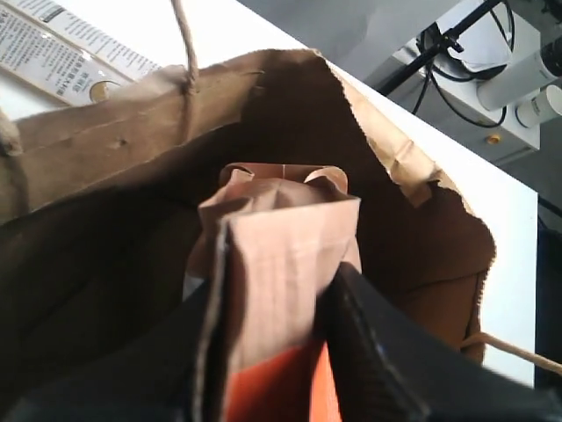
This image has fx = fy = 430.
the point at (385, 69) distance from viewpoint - 902 millimeters
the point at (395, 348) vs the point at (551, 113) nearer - the point at (395, 348)
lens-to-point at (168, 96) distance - 172 millimeters
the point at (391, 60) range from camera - 881 millimeters
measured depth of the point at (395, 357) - 69 millimeters
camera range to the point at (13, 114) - 380 millimeters
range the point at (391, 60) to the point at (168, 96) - 793 millimeters
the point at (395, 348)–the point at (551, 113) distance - 1076 millimeters
